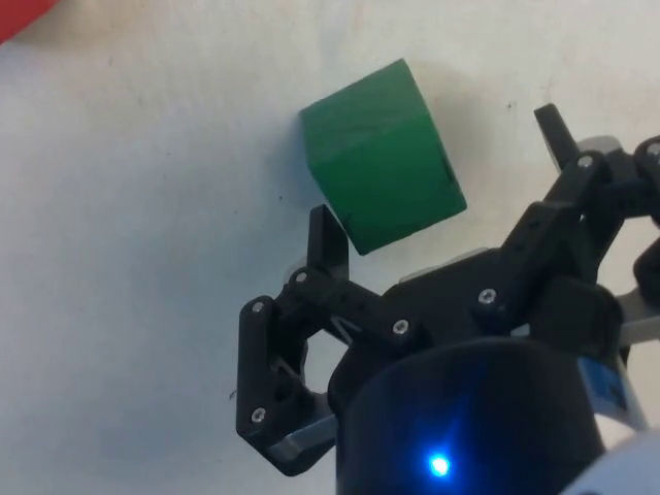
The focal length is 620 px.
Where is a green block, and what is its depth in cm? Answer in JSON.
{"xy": [380, 156], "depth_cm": 23.5}
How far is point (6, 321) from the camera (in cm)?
33.0
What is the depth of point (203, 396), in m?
0.38
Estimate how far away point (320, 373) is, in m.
0.38
